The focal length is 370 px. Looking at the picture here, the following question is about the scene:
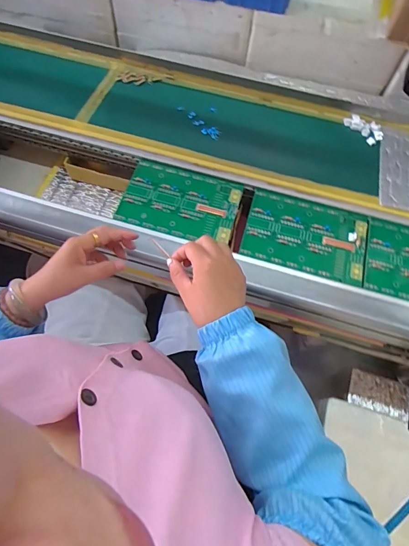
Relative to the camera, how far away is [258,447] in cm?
38.3

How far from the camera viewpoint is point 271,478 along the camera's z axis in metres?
0.374

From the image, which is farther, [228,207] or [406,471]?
[406,471]

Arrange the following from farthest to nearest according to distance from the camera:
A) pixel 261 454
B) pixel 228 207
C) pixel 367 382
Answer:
1. pixel 367 382
2. pixel 228 207
3. pixel 261 454

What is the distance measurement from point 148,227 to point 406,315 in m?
0.378

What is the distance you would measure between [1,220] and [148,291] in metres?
0.365

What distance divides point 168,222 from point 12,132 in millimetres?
345

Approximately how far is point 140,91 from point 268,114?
24.7 centimetres

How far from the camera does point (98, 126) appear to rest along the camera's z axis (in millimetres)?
606

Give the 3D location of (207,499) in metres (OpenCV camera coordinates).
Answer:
(0.002, 0.145, 0.259)

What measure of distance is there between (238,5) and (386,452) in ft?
2.748

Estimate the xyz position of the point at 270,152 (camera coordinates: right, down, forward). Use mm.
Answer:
(113, -208, 602)

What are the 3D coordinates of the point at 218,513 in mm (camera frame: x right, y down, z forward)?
(9, 150, 253)

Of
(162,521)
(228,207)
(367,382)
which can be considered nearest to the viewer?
(162,521)

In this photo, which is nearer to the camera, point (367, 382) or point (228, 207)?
point (228, 207)

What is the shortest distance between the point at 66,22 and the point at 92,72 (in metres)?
0.230

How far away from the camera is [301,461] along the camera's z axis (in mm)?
366

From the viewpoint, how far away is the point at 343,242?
547 mm

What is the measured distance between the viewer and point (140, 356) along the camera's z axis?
445 mm

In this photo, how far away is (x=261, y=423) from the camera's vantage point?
0.373 meters

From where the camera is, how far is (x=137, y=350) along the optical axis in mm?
447

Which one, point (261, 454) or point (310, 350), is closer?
point (261, 454)

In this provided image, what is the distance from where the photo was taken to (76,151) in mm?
629
